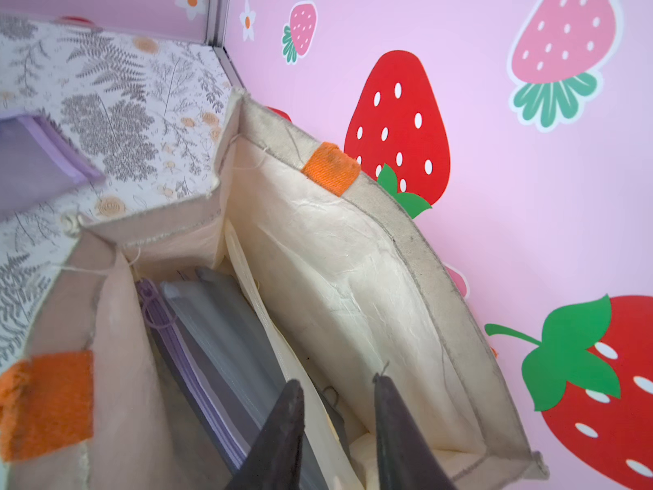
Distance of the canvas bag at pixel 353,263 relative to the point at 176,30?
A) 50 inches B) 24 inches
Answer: B
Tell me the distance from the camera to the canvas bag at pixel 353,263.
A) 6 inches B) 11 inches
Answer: B
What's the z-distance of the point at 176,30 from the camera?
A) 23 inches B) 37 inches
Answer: A
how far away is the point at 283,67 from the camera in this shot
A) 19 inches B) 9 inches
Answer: A
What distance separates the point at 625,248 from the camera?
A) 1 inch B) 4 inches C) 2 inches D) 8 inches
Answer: D
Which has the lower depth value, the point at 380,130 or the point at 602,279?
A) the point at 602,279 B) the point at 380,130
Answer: A
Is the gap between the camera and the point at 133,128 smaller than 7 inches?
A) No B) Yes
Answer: A
